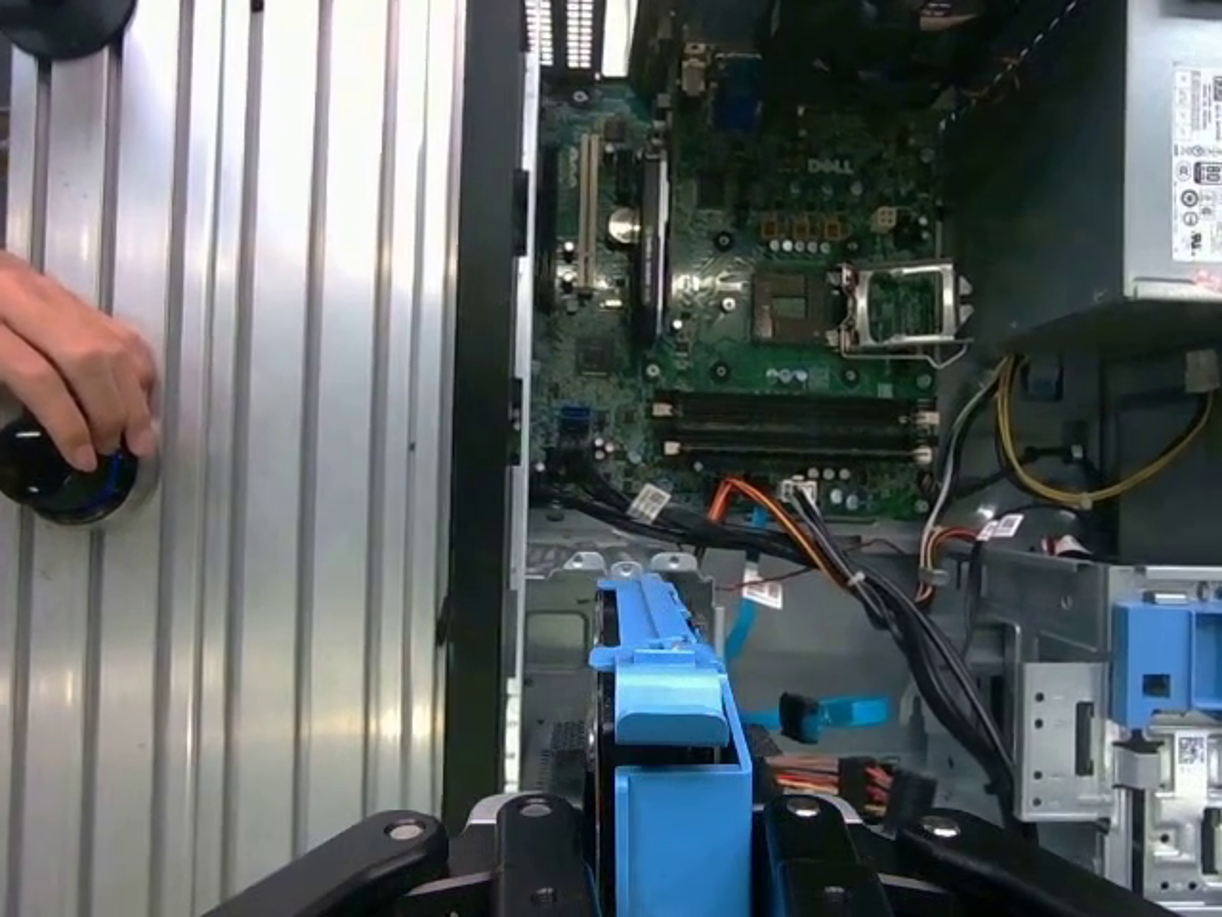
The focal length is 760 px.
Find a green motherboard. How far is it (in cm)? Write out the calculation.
Pixel: (732, 381)
Opposite edges: (730, 472), (743, 106)
Span in pixels = sqrt((743 - 730)^2 + (472 - 106)^2) = 366 px
Real span: about 20.8 cm
Distance = focal length * real span / span in pixels = 760 * 20.8 / 366 = 43.2 cm
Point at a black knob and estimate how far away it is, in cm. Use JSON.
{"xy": [65, 495], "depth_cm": 38.6}
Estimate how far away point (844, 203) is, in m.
0.433
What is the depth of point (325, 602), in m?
0.436
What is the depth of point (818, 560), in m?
0.375
